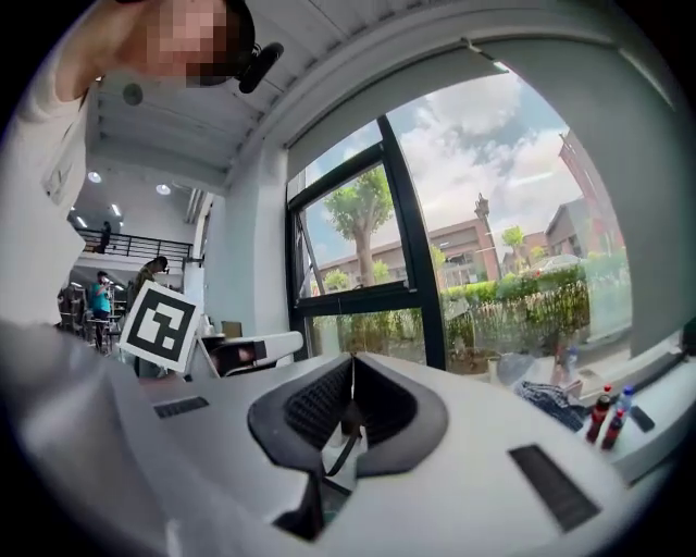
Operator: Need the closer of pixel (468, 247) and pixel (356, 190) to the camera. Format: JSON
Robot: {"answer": "pixel (468, 247)"}
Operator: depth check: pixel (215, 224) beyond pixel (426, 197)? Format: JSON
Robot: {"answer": true}
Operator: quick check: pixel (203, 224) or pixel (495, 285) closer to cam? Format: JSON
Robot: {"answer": "pixel (495, 285)"}
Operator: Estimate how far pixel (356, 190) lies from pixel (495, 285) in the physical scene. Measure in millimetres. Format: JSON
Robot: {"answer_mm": 878}
